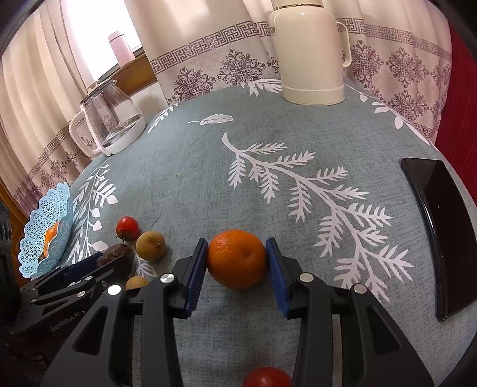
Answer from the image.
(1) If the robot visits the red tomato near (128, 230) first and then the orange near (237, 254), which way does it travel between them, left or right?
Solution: right
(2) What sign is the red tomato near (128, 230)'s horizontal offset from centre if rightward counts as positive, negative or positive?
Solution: negative
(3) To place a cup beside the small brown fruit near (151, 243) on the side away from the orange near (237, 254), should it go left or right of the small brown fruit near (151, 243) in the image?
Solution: left
